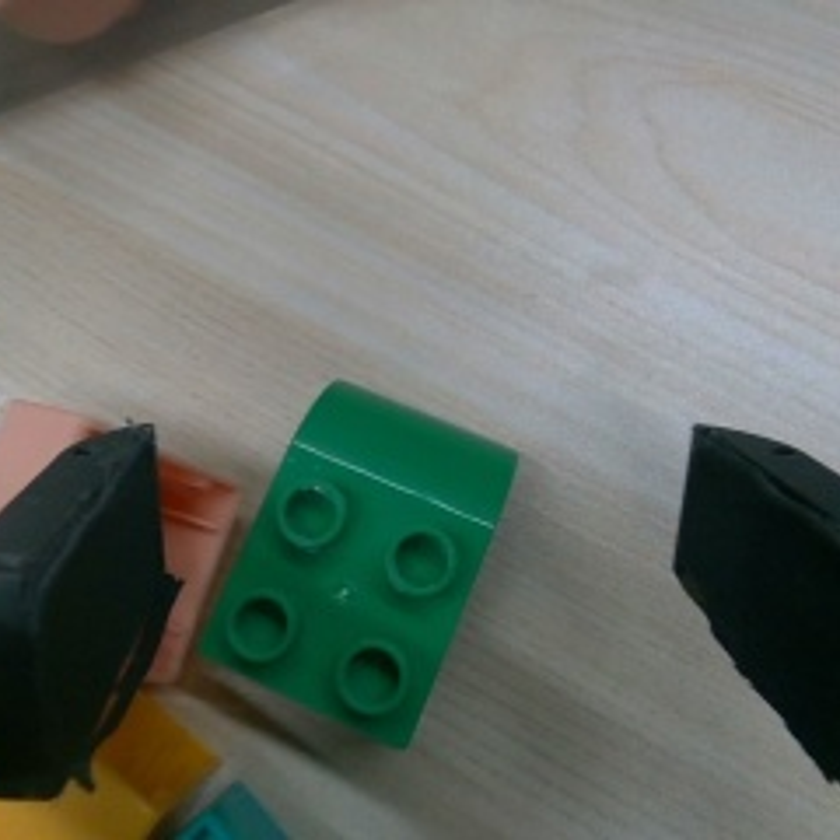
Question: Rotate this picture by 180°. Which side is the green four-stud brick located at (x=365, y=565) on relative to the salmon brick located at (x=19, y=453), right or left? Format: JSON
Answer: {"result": "left"}

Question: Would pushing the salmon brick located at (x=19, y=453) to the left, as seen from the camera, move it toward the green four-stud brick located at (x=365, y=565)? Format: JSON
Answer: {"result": "no"}

